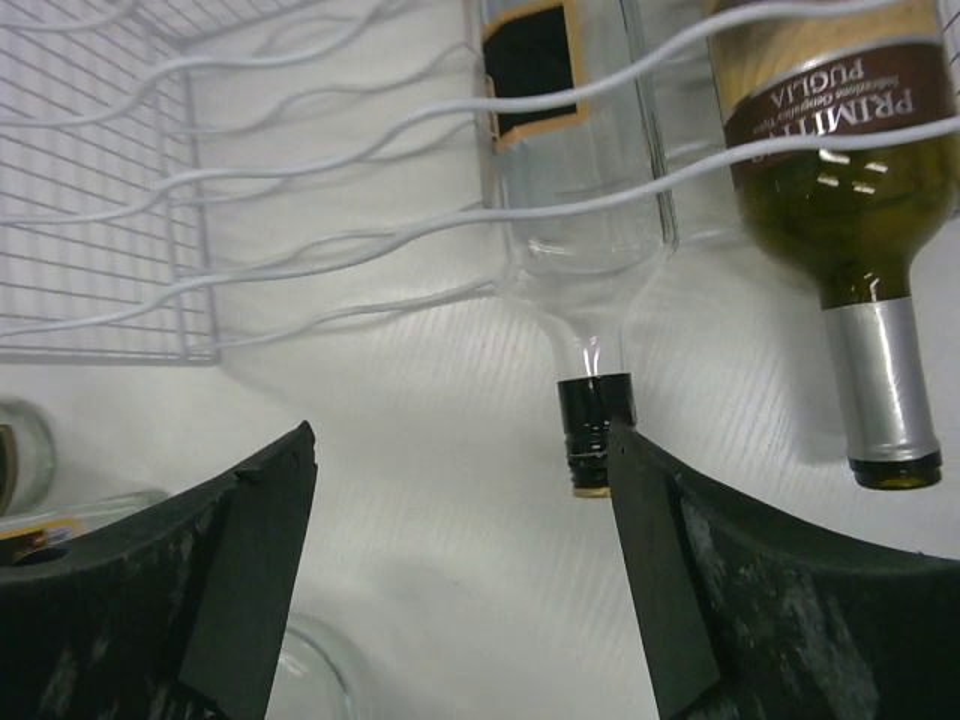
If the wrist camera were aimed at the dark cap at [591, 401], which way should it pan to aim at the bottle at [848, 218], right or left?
right
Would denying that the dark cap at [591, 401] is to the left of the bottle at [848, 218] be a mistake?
yes
